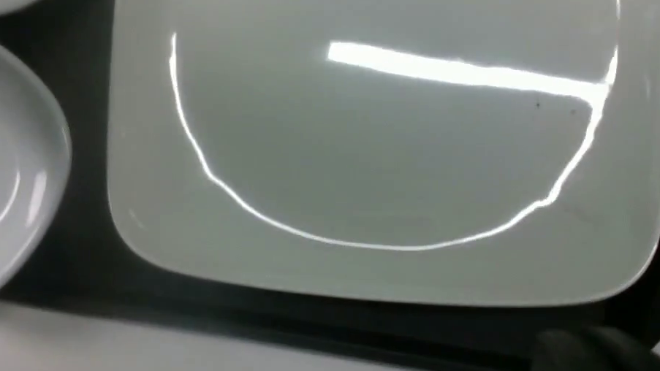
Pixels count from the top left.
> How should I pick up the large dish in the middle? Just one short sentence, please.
Grip it gently but firmly by its edge, as its shiny surface may be slippery.
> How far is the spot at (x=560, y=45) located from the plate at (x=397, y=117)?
approx. 0.080 m
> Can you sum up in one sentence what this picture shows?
A close-up view from above of a glossy, pale dish with rounded corners, reflecting bright streaks of light, on a dark surface with part of another pale dish at the left.
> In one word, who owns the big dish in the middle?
Unknown
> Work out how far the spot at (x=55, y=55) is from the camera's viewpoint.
approx. 0.313 m
